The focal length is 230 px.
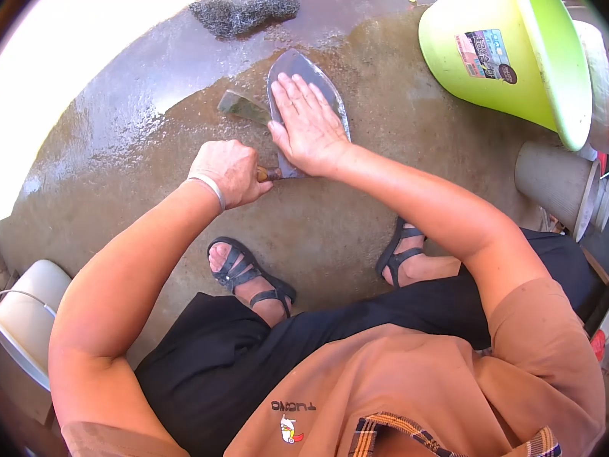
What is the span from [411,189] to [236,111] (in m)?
0.257

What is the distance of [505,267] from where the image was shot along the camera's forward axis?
160 mm

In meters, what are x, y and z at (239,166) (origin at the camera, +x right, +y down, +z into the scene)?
(-0.080, -0.077, 0.274)

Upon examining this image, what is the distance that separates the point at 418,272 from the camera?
43.7 centimetres

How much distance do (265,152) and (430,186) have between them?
0.276 metres

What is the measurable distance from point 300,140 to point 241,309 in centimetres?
26.2

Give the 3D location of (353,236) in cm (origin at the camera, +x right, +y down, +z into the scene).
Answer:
(10.6, 1.8, 50.4)

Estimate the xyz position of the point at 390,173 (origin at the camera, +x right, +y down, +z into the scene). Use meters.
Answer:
(0.101, -0.065, 0.257)

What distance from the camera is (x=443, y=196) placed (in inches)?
8.95

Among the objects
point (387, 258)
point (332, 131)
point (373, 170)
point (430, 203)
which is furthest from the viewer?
point (387, 258)

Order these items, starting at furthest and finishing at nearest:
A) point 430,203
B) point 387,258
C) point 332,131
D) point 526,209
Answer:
point 526,209 > point 387,258 > point 332,131 > point 430,203

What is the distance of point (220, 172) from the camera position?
265mm

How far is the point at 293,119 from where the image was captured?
0.296 meters

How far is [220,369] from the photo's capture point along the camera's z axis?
179 mm

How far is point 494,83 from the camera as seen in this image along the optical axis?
8.09 inches

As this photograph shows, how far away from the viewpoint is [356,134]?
402 mm

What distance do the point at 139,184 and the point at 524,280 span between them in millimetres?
579

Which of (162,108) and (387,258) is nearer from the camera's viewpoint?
(162,108)

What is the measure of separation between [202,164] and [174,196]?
0.199 ft

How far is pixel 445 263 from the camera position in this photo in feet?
1.291

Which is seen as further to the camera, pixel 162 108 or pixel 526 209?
pixel 526 209

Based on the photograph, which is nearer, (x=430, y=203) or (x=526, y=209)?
(x=430, y=203)

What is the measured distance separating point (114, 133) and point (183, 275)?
34.0cm
